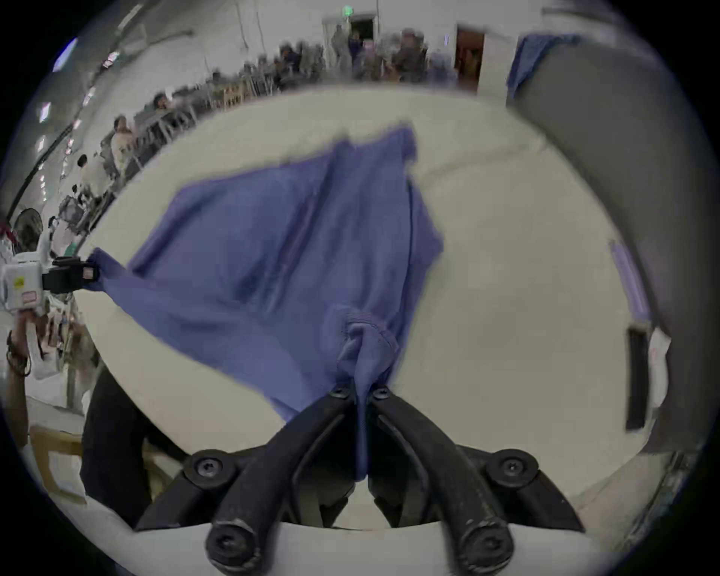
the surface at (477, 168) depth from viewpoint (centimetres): 30.2
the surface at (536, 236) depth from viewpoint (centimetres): 23.2
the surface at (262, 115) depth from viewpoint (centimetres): 56.1
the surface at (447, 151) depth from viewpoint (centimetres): 33.1
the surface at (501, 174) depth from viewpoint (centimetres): 29.4
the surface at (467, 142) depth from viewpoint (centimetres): 35.6
